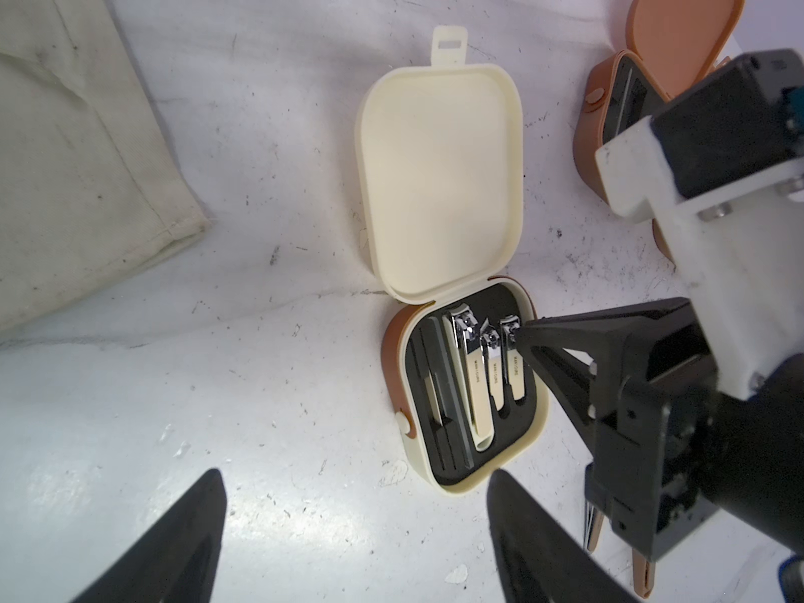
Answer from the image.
Is the fingertip distance to the cream case at (457, 485) shorter than 27 centimeters?
A: No B: Yes
B
